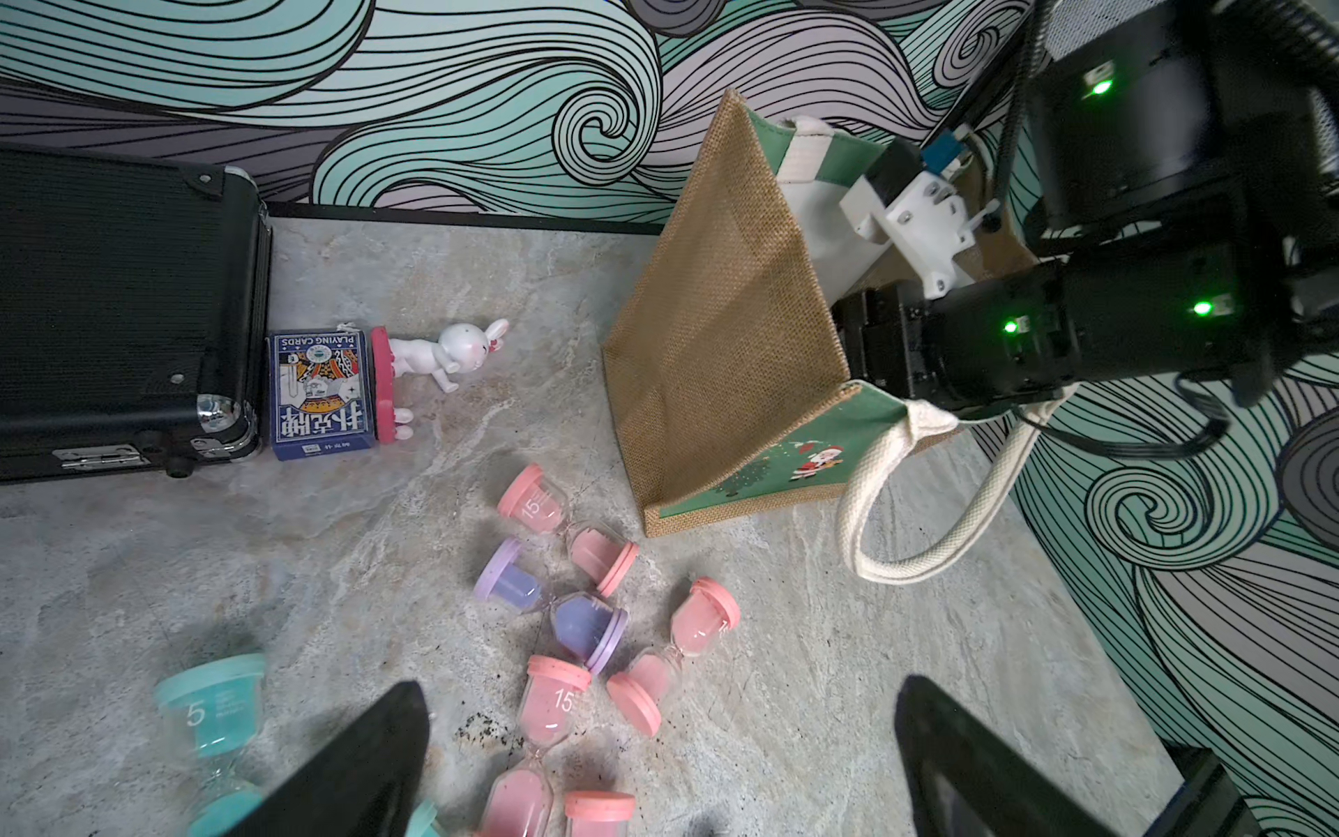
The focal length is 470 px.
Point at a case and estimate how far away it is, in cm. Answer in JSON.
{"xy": [132, 242], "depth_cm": 29.6}
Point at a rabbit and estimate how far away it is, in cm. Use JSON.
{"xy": [462, 347], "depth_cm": 37.2}
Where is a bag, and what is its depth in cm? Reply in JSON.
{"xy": [746, 420], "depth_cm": 26.9}
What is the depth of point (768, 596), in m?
0.411
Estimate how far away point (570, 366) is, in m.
0.445
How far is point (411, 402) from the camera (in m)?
0.375
